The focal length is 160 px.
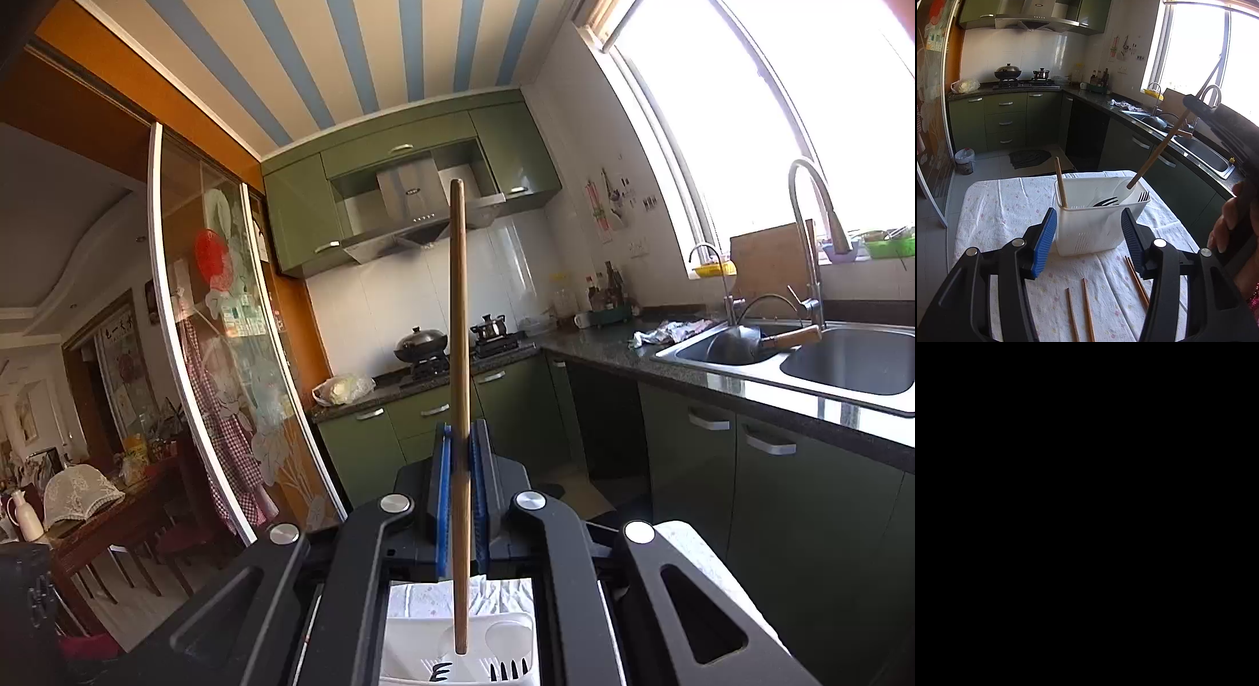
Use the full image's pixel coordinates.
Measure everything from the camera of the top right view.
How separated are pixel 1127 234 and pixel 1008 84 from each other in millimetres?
1948

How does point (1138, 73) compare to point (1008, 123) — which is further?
point (1008, 123)

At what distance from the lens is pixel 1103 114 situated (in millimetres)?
1127

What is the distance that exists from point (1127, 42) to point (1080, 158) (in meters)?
1.44

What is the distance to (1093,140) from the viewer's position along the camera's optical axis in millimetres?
1292

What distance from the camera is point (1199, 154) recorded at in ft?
3.00

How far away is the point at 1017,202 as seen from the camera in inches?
15.09

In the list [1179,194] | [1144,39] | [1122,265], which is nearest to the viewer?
[1122,265]

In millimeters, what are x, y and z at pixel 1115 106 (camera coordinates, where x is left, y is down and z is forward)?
(-224, -521, 1216)

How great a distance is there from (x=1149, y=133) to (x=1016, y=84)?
1548mm

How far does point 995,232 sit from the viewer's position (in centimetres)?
29.7

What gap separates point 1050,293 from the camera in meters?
0.22

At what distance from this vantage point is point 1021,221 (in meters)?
0.34

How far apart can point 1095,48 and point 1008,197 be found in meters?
2.23

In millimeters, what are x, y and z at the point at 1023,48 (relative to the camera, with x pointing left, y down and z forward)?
(830, -1566, 1511)

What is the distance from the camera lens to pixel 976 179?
1357 millimetres

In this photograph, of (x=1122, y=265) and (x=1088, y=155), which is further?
(x=1088, y=155)
